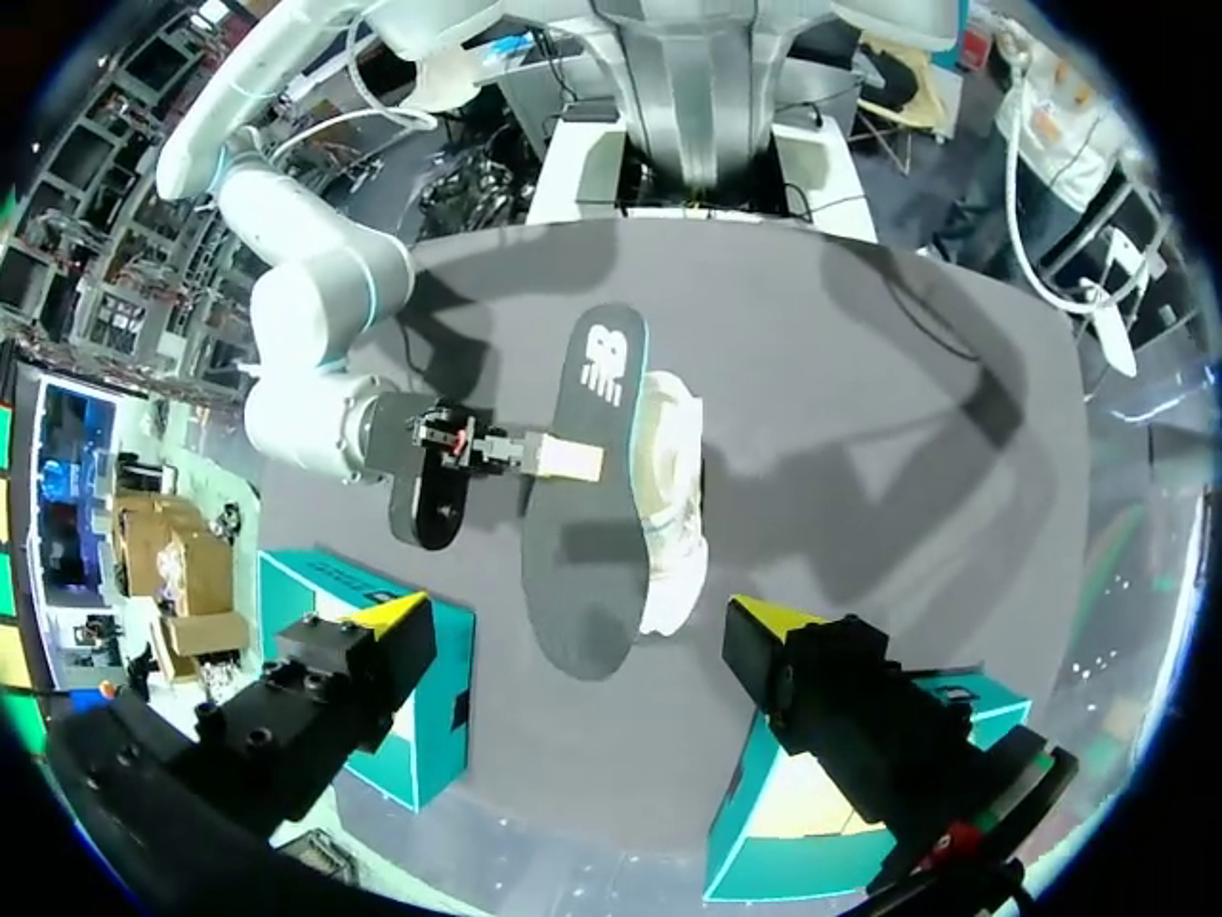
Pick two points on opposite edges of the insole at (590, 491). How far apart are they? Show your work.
Actual span: about 7.0 cm
Opposite edges: (531, 491), (632, 491)
Span in the image = 632 - 531 = 101 px
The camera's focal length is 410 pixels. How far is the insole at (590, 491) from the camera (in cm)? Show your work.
Distance = focal length * actual span / span in the image = 410 * 7.0 / 101 = 28.4 cm
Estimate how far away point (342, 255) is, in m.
0.288
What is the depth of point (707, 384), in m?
0.488
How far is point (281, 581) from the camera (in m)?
0.520
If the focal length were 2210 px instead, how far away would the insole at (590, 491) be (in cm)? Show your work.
Distance = focal length * actual span / span in the image = 2210 * 7.0 / 101 = 153.2 cm
